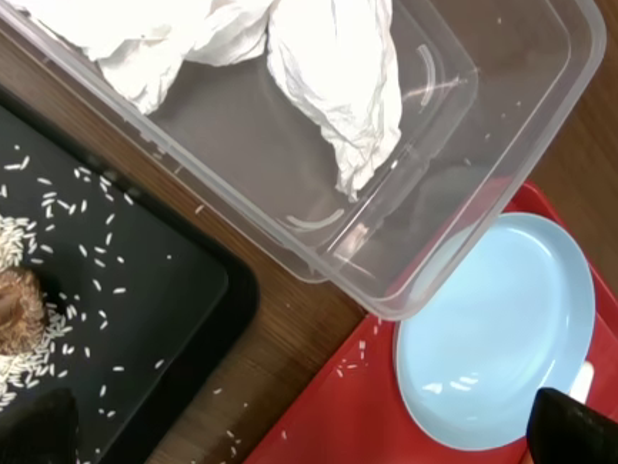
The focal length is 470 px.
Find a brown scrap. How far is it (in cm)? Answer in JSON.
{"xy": [3, 307], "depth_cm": 22.6}
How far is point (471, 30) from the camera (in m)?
0.286
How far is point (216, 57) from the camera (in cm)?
24.7
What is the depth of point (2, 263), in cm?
24.3
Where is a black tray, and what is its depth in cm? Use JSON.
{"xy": [164, 276], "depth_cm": 27.4}
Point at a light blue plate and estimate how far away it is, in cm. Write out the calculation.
Pixel: (498, 333)
Edges: (420, 425), (580, 253)
Size in the image = √((580 - 420)² + (425 - 253)²) = 235 px
Real size ≈ 18.4 cm
Distance = focal length × real size / size in the image = 470 × 18.4 / 235 = 36.8 cm
